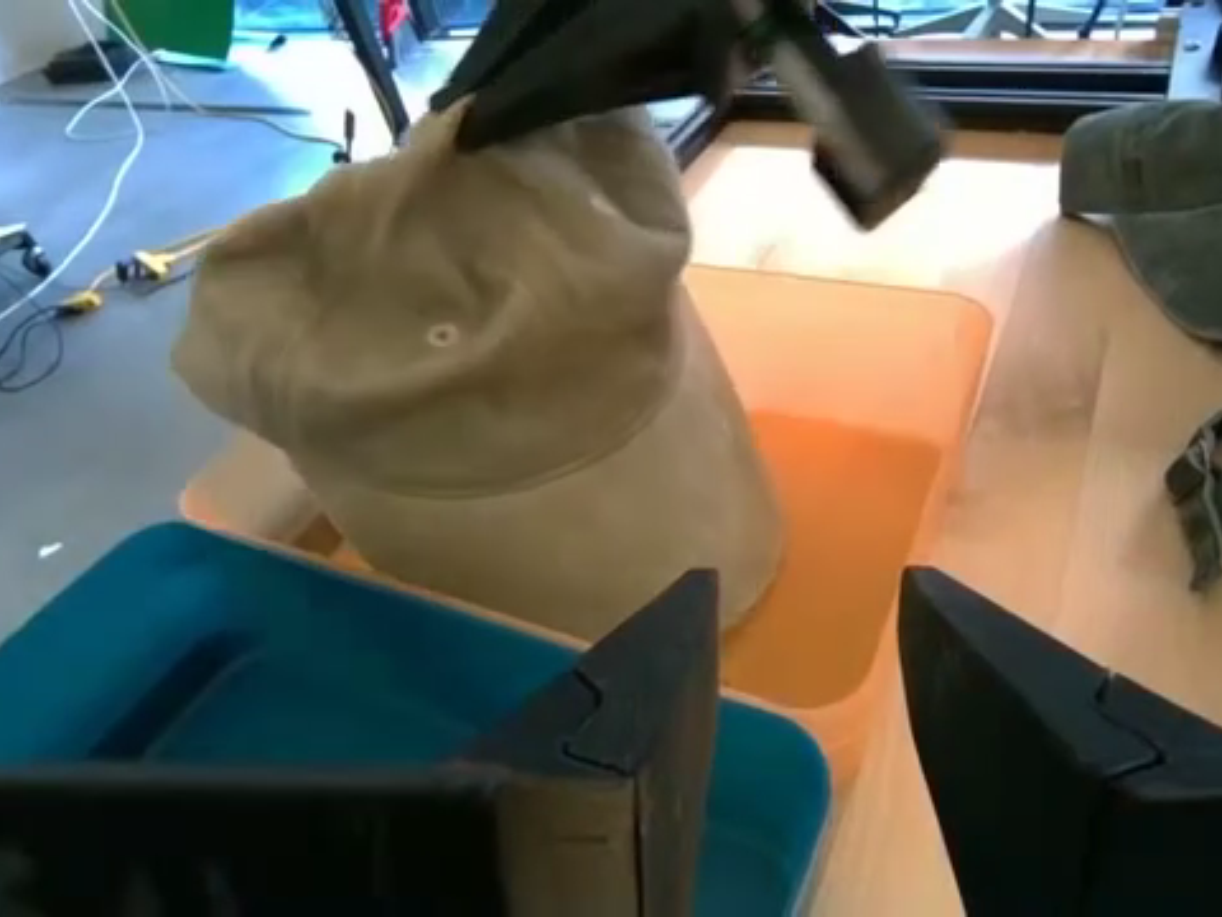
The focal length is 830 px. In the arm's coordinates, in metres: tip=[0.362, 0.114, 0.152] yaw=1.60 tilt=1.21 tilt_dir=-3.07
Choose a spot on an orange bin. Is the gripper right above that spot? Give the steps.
Orange bin: at (882, 510)
Where the gripper would land: below the image
Offset right in the image: about 0.038 m
Offset up in the image: about 0.170 m
Image right, in the arm's axes = (cos(yaw), sin(yaw)) = (cos(1.60), sin(1.60)) = (-0.029, 1.000)
Image up, in the arm's axes = (-sin(yaw), cos(yaw)) = (-1.000, -0.029)
Move = offset right * image right + offset up * image up = 0.038 * (-0.029, 1.000) + 0.170 * (-1.000, -0.029) = (-0.171, 0.033) m
New position = tip + move = (0.362, 0.114) + (-0.171, 0.033) = (0.191, 0.147) m
Length of the move = sqrt((-0.171)^2 + 0.033^2) = 0.174 m
Lined up (within 0.02 m)? 0.174 >= 0.02, so no
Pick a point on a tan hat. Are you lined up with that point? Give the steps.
Tan hat: at (464, 406)
Where the gripper would land: below the image
Offset right in the image: about -0.087 m
Offset up in the image: about 0.113 m
Image right, in the arm's axes = (cos(yaw), sin(yaw)) = (cos(1.60), sin(1.60)) = (-0.029, 1.000)
Image up, in the arm's axes = (-sin(yaw), cos(yaw)) = (-1.000, -0.029)
Move = offset right * image right + offset up * image up = -0.087 * (-0.029, 1.000) + 0.113 * (-1.000, -0.029) = (-0.110, -0.090) m
New position = tip + move = (0.362, 0.114) + (-0.110, -0.090) = (0.252, 0.024) m
Length of the move = sqrt((-0.110)^2 + (-0.090)^2) = 0.142 m
Lined up (within 0.02 m)? 0.142 >= 0.02, so no
